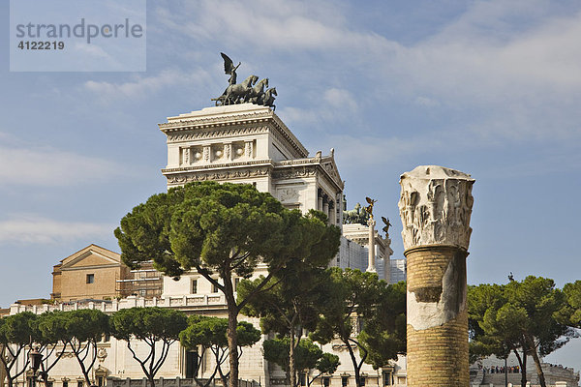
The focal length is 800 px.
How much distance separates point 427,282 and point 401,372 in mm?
43272

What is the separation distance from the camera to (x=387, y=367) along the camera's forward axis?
201 feet

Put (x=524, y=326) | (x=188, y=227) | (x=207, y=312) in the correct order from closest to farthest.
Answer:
(x=188, y=227)
(x=524, y=326)
(x=207, y=312)

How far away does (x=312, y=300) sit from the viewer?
42500 millimetres

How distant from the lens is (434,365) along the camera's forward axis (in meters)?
18.7

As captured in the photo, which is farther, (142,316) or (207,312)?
(207,312)

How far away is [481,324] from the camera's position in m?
46.0

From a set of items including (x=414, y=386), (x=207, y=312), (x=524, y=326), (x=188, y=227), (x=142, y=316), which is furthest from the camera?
(x=207, y=312)

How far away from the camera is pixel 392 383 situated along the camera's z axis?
60.9 meters

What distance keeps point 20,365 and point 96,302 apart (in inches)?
339

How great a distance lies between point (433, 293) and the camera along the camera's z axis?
19.1 metres

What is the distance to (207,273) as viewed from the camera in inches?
1535

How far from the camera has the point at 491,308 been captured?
4588 cm

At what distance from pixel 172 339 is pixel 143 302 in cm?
1128

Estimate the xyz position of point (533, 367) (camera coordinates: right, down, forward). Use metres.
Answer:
(21.72, 15.56, 71.81)

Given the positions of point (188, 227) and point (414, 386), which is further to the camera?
point (188, 227)

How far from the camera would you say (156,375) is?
69250 millimetres

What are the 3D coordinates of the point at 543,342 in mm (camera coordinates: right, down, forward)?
(15775, 9260, 49969)

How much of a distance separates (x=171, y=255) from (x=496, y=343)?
20053mm

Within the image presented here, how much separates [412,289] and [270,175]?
56915 millimetres

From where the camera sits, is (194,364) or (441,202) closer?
(441,202)

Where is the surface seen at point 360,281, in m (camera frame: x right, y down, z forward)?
(4.00, 5.00, 45.75)

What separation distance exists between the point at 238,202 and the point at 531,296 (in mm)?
18515
